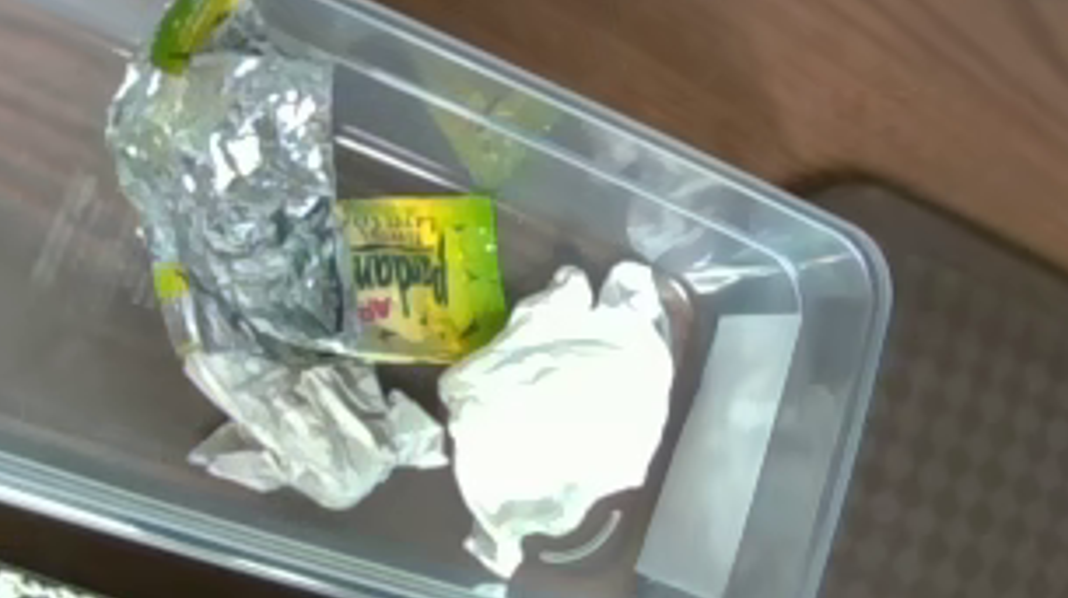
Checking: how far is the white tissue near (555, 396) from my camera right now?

About 35.2 centimeters.

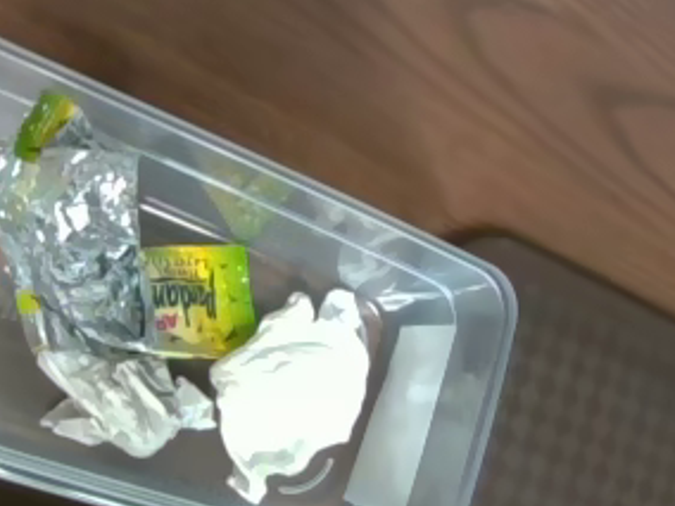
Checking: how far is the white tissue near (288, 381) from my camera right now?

About 35.2 centimeters.

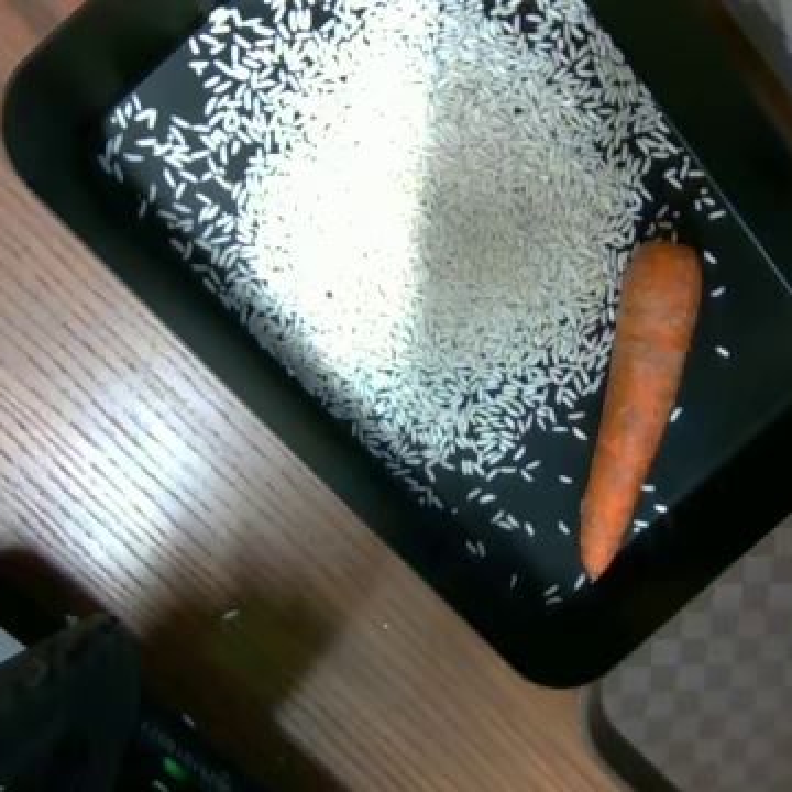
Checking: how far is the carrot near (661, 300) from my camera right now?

About 24.8 centimeters.

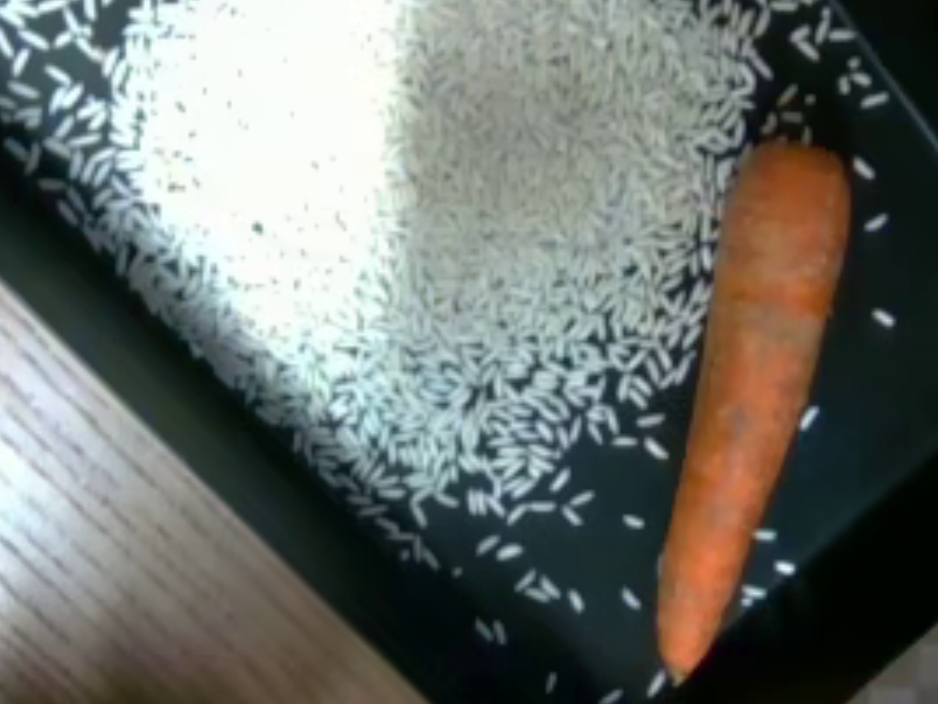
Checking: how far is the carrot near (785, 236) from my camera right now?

About 24.8 centimeters.

